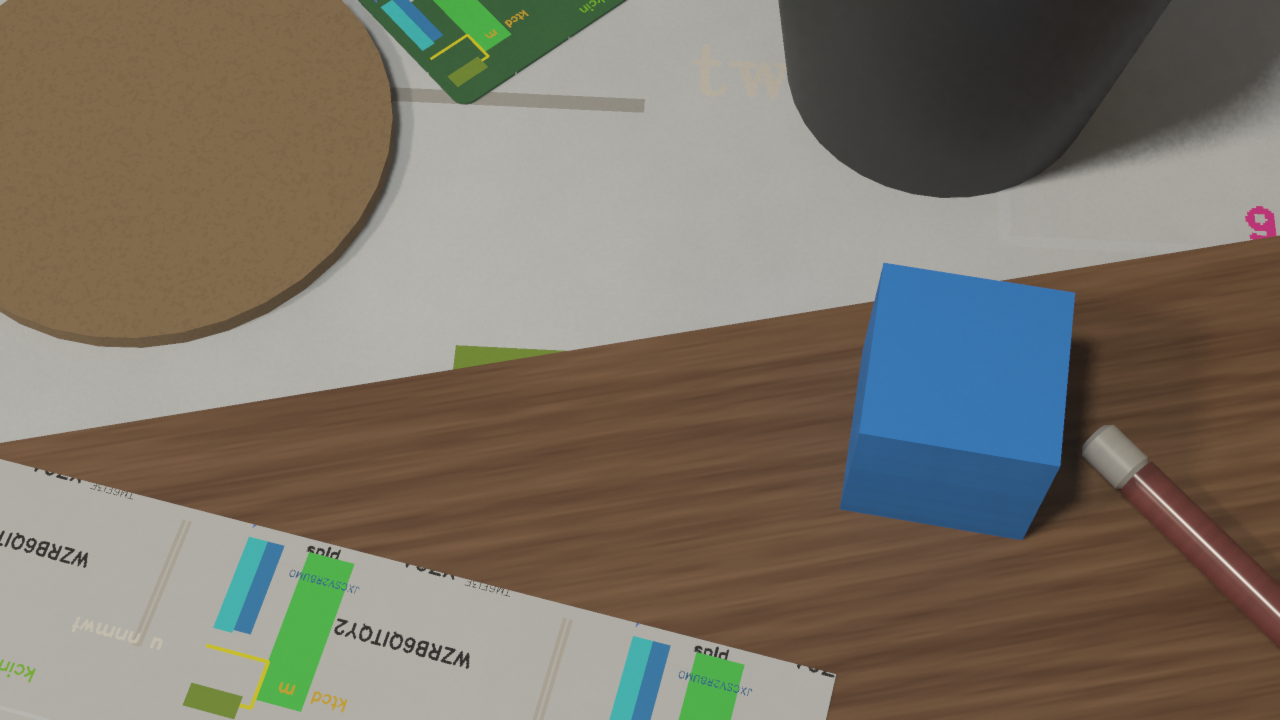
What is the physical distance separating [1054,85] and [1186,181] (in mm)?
57

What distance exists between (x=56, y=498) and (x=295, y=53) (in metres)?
0.103

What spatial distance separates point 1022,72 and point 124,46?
0.181m

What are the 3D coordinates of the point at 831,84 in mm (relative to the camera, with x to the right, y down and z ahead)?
(35, -51, 332)

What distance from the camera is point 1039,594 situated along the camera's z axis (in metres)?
0.315

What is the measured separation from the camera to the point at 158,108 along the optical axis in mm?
358

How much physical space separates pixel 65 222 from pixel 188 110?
3.3cm

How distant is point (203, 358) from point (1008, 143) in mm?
155

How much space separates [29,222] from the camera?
346mm

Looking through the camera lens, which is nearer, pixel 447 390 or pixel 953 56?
pixel 953 56

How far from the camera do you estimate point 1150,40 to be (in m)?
0.370

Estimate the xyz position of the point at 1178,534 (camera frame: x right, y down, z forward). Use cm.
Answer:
(9.4, 3.0, 31.3)

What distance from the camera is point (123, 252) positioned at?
343 mm

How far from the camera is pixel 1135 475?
31.7 centimetres

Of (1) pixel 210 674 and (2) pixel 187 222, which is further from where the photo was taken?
(2) pixel 187 222

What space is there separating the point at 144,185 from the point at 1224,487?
0.212 meters

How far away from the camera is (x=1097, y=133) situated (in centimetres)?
36.0

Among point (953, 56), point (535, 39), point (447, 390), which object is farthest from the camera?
point (535, 39)

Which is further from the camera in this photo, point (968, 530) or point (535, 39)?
point (535, 39)

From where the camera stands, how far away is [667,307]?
0.342 m

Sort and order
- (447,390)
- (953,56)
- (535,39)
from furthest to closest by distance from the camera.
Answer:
(535,39) > (447,390) > (953,56)

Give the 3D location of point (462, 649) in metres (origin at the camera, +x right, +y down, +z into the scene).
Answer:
(-0.031, 0.050, 0.310)

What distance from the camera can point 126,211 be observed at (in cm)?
34.7
